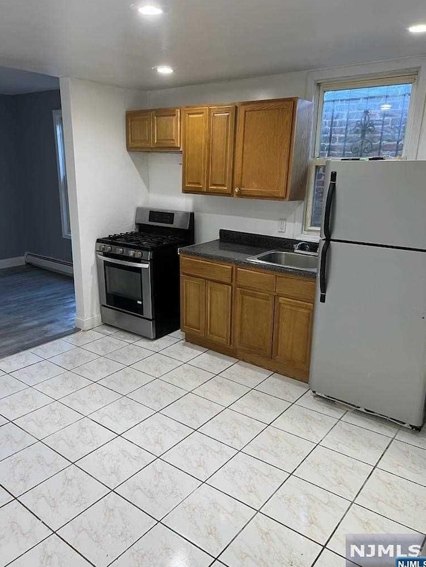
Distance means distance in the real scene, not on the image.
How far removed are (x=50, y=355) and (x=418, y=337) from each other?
2.89 meters

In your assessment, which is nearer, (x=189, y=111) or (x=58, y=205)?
(x=189, y=111)

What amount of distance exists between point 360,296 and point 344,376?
580 millimetres

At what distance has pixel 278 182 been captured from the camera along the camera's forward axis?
3.35 m

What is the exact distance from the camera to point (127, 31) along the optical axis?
96.5 inches

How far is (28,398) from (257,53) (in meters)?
2.88

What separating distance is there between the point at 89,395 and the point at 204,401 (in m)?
0.83

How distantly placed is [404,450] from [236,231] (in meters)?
2.34

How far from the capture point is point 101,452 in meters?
2.41

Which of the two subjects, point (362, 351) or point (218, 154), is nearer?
point (362, 351)

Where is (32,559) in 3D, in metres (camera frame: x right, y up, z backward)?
(-0.75, -1.15, -1.74)

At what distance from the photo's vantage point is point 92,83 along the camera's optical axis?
385cm

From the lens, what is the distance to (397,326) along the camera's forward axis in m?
2.58

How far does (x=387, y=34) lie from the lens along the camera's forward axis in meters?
2.44

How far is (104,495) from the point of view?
6.85ft

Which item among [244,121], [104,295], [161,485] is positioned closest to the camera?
[161,485]

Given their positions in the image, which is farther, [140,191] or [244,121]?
[140,191]

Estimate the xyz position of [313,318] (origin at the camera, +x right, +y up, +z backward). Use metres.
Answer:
(0.72, -0.25, -2.99)

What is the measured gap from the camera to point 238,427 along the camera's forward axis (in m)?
2.67

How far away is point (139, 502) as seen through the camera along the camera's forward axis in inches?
80.8

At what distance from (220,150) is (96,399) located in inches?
88.8

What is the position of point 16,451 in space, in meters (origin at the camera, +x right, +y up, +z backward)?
(-1.13, -0.97, -2.40)

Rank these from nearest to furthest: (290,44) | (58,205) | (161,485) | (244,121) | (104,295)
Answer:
1. (161,485)
2. (290,44)
3. (244,121)
4. (104,295)
5. (58,205)
